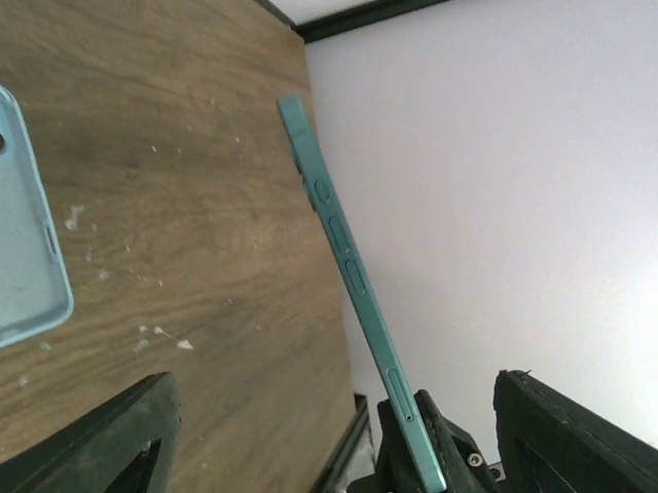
Question: Which sits nearest the claw tips: the teal phone near (304, 148) or the light blue case near (35, 287)? Tell me briefly.
Answer: The teal phone — that one's closer.

